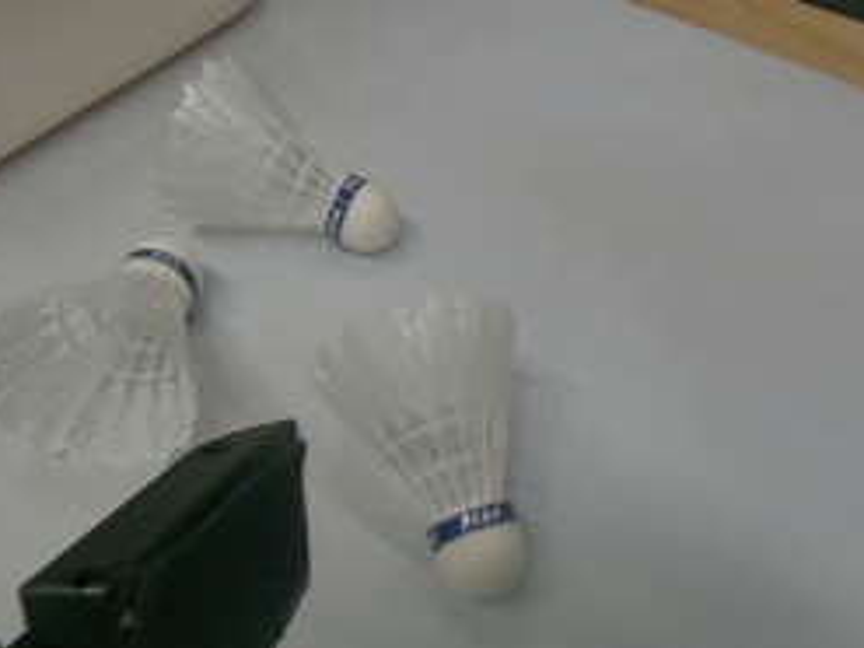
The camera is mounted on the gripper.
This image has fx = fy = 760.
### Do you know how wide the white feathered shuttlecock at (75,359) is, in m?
approximately 0.060m

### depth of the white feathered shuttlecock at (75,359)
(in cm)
approximately 23.5cm

